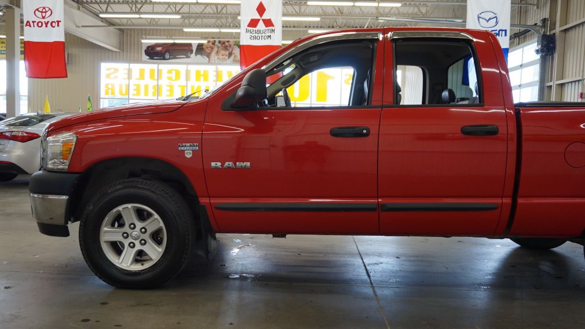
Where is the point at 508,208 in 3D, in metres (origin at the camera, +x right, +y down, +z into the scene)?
(1.46, 0.30, 3.33)

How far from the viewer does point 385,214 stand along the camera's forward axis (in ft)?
11.1

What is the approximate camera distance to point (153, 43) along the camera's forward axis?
28203 mm

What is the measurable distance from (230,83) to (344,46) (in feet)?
2.95

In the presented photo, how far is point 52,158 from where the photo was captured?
3539 mm

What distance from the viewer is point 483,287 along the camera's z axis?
379 centimetres

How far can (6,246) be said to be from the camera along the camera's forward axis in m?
4.83

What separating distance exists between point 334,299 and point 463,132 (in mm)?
1441

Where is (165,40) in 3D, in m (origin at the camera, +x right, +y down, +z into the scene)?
(-7.02, -6.89, 27.34)

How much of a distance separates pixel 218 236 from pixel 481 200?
2988 millimetres

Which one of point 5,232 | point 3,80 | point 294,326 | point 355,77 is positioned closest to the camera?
point 294,326

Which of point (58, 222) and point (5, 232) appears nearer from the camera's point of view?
point (58, 222)

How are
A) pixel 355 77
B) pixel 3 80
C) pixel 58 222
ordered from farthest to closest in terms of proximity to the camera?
pixel 3 80
pixel 355 77
pixel 58 222

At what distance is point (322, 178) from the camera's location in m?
3.36

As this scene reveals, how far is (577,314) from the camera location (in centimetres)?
324

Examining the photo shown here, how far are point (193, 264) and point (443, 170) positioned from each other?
2.30m

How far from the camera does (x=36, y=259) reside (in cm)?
438

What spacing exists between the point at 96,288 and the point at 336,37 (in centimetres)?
255

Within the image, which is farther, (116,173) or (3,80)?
(3,80)

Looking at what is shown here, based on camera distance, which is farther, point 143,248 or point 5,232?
point 5,232

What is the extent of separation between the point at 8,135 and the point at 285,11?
1778cm

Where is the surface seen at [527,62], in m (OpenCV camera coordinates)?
(9.66, -4.19, 20.22)

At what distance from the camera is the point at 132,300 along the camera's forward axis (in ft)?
11.1
